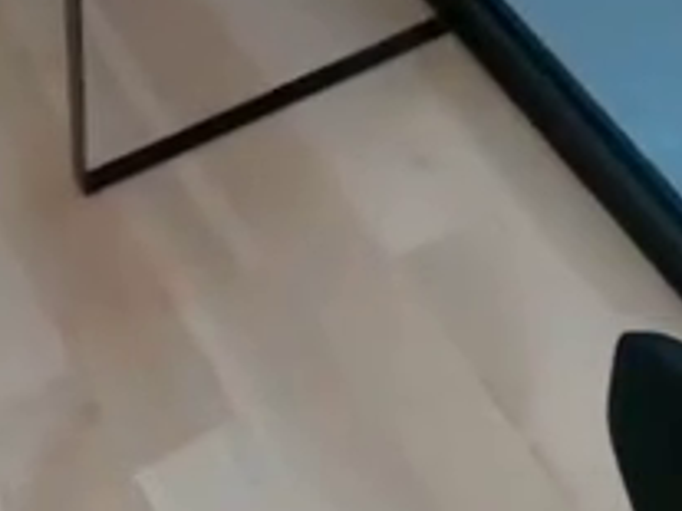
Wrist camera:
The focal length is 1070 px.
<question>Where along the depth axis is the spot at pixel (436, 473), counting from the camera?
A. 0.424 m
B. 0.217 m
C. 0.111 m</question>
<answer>A.</answer>
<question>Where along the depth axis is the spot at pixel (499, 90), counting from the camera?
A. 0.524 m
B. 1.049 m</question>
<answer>A.</answer>
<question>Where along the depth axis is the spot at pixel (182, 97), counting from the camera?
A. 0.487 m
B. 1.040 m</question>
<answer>A.</answer>
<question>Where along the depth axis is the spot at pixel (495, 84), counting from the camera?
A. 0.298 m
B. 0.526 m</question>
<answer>B.</answer>
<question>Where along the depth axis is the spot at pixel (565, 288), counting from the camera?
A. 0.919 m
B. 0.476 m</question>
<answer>B.</answer>
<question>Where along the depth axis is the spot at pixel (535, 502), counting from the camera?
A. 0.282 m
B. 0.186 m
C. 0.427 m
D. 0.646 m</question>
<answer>C.</answer>
